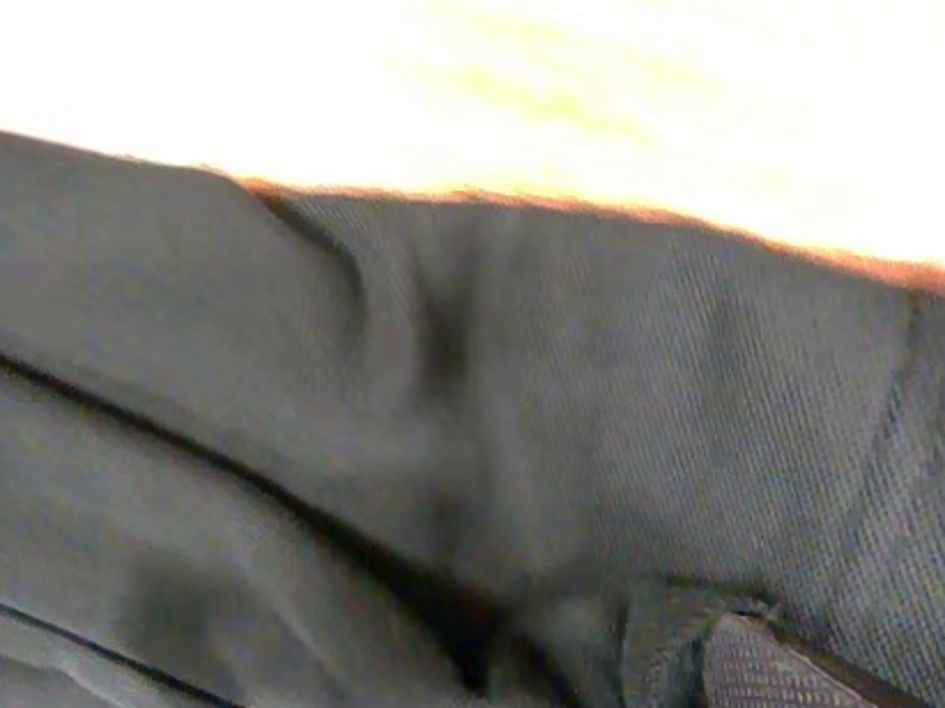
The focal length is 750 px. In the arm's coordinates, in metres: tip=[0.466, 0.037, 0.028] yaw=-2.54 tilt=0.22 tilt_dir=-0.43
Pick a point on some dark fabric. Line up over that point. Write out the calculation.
Dark fabric: pixel (309, 444)
Going straight down, the gripper lands at: (388, 531)
Offset right in the image ≈ -0.014 m
Offset up in the image ≈ 0.015 m
Image right, in the arm's axes = (cos(yaw), sin(yaw)) = (cos(-2.54), sin(-2.54)) = (-0.824, -0.566)
Image up, in the arm's axes = (-sin(yaw), cos(yaw)) = (0.566, -0.824)
Move = offset right × image right + offset up × image up = -0.014 × (-0.824, -0.566) + 0.015 × (0.566, -0.824) = (0.020, -0.004) m
Target = tip + move = (0.466, 0.037) + (0.020, -0.004) = (0.486, 0.033) m
Length of the move = √(0.020² + (-0.004)²) = 0.02040 m
Lined up before moving (within 0.02 m)? 0.02040 ≥ 0.02, so no
